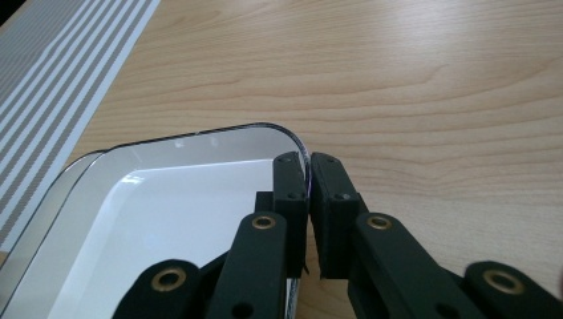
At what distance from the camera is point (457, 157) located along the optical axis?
0.456 feet

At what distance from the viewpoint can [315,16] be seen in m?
0.228

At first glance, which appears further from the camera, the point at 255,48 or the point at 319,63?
the point at 255,48

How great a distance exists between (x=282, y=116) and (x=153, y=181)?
93mm

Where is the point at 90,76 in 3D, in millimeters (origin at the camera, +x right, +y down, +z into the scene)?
(-190, -83, 286)

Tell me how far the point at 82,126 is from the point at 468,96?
0.938 feet

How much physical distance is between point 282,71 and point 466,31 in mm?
119

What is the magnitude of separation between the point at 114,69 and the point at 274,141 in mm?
215

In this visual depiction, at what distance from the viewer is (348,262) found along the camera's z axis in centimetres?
7.7

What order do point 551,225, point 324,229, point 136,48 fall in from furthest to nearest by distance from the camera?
point 136,48, point 551,225, point 324,229

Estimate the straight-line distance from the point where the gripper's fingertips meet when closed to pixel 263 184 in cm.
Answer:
5.3

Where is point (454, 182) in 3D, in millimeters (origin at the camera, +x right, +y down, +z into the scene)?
(81, 11, 134)

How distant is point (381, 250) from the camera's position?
0.061 meters

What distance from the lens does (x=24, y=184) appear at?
23.0cm

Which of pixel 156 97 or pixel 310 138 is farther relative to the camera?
pixel 156 97

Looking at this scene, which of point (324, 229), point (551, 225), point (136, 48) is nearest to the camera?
point (324, 229)

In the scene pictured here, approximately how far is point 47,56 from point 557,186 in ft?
1.544

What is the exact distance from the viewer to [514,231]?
0.384 ft

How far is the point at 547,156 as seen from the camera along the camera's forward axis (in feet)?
0.418

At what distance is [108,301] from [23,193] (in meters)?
0.145

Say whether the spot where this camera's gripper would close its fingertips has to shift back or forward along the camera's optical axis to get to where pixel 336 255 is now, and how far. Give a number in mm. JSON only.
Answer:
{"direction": "back", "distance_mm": 36}

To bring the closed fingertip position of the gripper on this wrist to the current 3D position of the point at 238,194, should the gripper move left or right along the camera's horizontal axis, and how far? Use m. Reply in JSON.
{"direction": "left", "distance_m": 0.033}

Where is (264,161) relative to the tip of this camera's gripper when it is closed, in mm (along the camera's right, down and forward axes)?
(-18, -5, 55)

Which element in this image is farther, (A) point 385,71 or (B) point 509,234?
(A) point 385,71

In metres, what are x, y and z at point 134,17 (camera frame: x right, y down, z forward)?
(-0.165, -0.159, 0.323)

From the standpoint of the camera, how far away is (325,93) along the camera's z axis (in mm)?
184

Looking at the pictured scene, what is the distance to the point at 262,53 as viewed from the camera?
22.4 centimetres
